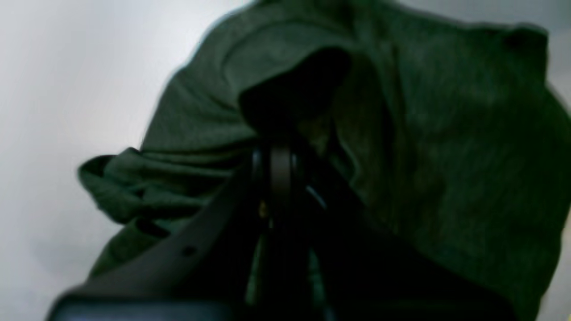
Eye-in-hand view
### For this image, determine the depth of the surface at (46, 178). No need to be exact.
0.17 meters.

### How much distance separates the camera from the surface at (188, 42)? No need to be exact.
0.19 meters or so.

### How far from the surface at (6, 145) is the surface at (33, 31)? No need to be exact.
About 0.10 meters.

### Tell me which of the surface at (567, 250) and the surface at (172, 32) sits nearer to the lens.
the surface at (567, 250)

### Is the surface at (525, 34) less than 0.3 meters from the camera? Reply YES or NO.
YES.

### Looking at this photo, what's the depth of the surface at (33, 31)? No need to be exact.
Approximately 0.20 meters.

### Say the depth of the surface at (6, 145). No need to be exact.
It's roughly 0.18 meters from the lens.

